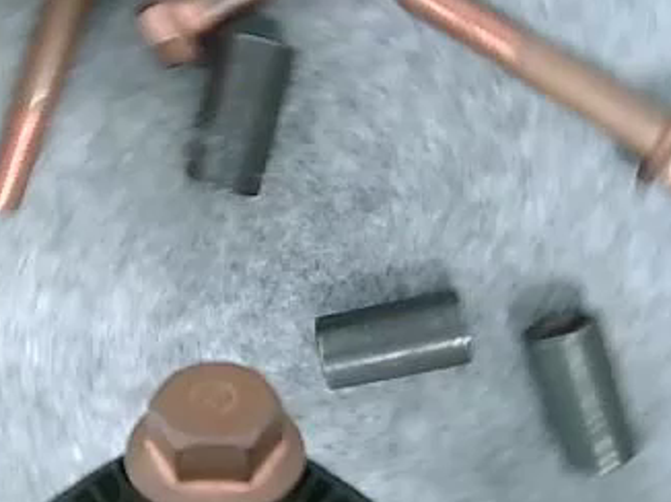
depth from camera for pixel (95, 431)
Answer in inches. 9
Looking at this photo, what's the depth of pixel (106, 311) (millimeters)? 229
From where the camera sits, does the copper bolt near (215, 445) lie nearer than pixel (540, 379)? Yep
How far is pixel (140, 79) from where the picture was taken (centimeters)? 22
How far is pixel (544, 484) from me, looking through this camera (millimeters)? 233
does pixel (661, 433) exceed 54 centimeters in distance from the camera Nope
